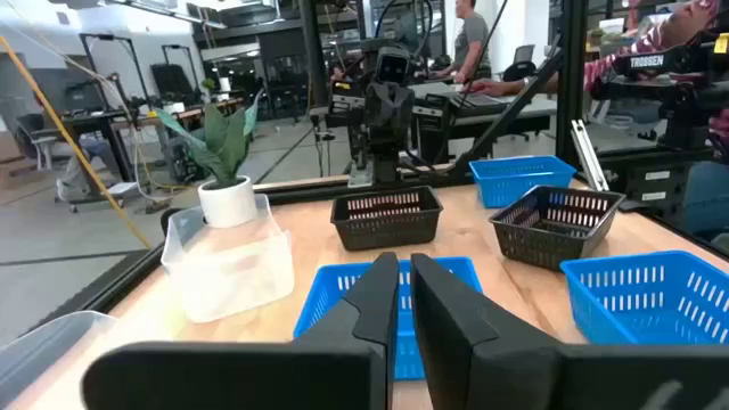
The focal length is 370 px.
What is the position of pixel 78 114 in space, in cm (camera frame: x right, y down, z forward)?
(-297.9, -97.5, 375.5)

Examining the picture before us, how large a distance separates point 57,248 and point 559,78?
146.51 inches

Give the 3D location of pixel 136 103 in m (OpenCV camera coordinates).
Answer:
(-2.486, -1.140, 3.930)

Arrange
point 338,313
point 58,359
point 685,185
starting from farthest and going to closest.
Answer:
point 685,185, point 58,359, point 338,313

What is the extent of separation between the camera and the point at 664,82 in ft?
2.381

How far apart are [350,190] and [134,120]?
408.1 centimetres

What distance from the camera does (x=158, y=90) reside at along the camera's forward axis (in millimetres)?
4031

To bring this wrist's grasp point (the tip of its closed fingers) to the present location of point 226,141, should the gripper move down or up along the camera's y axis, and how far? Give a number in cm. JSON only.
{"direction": "up", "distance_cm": 13.7}

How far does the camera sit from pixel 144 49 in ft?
12.723

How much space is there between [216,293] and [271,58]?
13.245 feet

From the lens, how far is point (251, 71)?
4074 mm

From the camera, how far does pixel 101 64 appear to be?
12.421ft

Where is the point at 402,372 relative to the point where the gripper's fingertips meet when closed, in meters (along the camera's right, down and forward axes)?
(0.019, 0.116, 0.194)

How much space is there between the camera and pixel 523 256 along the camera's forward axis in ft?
1.470

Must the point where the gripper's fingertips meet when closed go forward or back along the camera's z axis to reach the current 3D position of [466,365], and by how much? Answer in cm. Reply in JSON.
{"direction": "back", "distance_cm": 4.7}

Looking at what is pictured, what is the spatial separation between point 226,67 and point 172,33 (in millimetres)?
654

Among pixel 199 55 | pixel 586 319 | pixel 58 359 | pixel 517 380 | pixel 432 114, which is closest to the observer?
pixel 517 380

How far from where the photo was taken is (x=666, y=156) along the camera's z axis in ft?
2.401

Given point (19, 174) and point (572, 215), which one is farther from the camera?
point (19, 174)

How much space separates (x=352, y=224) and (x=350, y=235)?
0.68 inches

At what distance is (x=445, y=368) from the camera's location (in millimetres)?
73

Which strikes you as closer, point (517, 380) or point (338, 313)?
point (517, 380)

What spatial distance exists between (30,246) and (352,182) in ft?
12.065

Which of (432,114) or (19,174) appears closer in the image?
(432,114)

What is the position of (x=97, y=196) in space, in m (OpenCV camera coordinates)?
(-2.999, -0.140, 4.056)

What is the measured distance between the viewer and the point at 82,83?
3.804m

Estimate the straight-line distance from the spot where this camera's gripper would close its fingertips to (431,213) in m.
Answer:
0.415
